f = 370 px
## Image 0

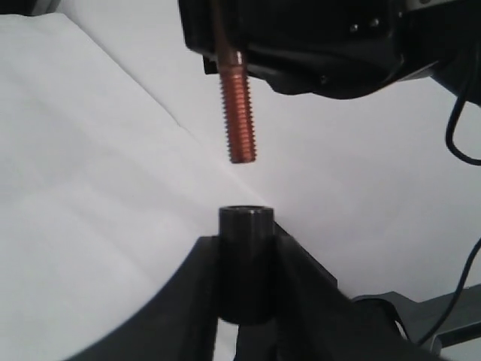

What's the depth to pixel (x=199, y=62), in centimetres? 73.4 centimetres
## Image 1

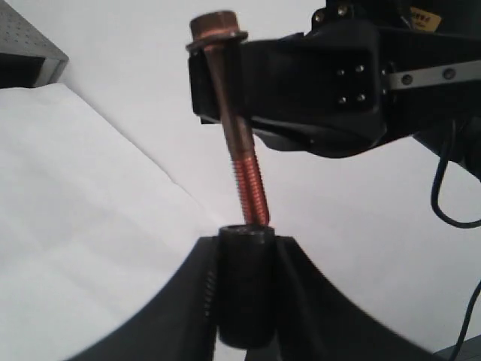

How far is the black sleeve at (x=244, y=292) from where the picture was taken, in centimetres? 10.4 centimetres
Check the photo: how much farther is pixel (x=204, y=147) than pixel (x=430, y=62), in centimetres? 63.0 centimetres
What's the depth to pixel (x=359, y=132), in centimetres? 14.6 centimetres
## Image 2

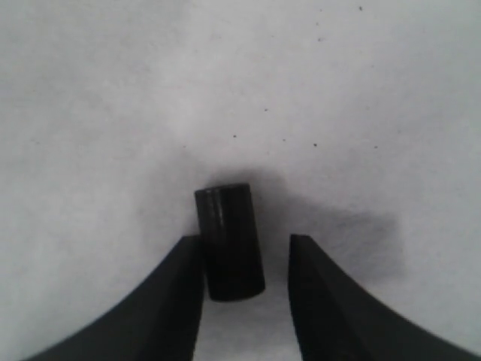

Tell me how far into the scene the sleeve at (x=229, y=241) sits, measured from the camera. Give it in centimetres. 10.9 centimetres
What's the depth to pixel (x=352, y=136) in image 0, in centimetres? 68.4 centimetres
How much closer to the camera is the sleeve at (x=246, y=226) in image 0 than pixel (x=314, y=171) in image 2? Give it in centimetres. 2.2 centimetres
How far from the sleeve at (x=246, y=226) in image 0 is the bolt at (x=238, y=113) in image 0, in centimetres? 3.4 centimetres
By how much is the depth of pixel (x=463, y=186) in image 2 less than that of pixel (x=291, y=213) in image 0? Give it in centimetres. 64.9 centimetres
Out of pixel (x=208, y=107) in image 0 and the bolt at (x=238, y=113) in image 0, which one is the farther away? pixel (x=208, y=107) in image 0
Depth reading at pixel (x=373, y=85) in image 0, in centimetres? 14.0 centimetres
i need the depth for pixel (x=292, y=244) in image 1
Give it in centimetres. 10.7 centimetres
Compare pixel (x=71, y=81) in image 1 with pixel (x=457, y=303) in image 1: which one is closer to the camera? pixel (x=457, y=303) in image 1
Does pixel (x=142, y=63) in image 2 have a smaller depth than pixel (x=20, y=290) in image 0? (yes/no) yes
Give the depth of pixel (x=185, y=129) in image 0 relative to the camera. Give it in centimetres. 79.5 centimetres
